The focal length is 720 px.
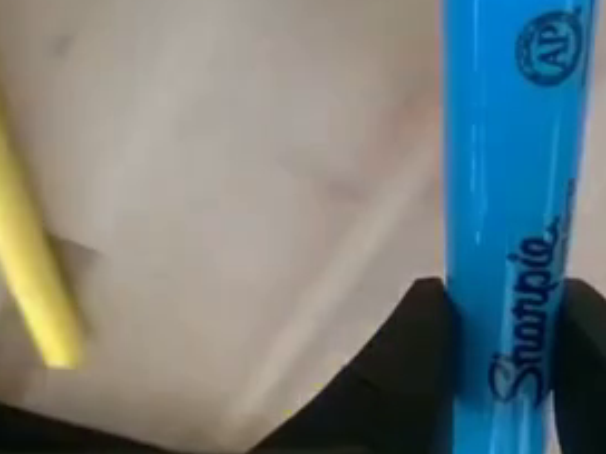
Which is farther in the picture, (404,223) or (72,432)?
(72,432)

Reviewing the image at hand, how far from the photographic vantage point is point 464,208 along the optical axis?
0.287 feet

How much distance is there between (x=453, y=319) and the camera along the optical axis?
0.091 metres

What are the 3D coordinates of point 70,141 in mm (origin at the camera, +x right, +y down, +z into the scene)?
(-46, -18, 155)

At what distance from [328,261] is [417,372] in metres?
0.098

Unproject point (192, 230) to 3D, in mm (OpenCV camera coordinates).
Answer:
(-23, 1, 167)

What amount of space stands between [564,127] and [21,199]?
11.6cm

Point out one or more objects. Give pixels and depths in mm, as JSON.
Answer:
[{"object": "blue marker", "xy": [526, 123], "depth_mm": 79}]

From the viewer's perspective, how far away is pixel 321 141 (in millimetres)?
153

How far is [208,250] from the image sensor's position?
170 mm

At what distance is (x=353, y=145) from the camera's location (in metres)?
0.154

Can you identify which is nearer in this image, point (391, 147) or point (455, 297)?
point (455, 297)

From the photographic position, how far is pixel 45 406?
19.7 centimetres

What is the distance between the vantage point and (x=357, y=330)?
0.183 m

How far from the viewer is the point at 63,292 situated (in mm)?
173

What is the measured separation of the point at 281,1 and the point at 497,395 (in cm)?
8.3

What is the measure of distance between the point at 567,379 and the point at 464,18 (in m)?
0.045

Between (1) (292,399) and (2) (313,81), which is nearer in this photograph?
(2) (313,81)
